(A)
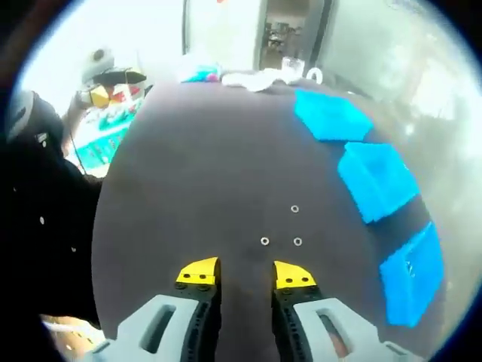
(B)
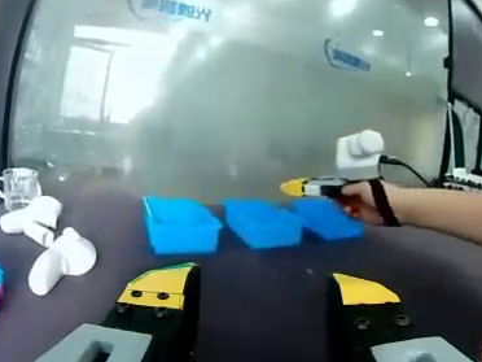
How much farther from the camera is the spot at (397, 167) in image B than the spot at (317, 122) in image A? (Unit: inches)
32.9 in

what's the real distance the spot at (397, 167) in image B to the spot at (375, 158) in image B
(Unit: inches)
34.6 in

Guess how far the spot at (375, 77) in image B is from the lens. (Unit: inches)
37.1 in

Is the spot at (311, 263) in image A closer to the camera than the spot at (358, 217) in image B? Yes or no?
yes

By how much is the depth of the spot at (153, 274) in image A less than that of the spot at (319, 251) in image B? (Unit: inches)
15.5 in

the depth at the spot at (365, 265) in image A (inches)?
5.9 in

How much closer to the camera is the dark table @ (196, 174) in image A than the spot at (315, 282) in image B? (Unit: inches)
7.6 in

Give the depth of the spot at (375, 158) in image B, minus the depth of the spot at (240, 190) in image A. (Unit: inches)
7.2 in

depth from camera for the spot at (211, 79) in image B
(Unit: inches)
28.0 in

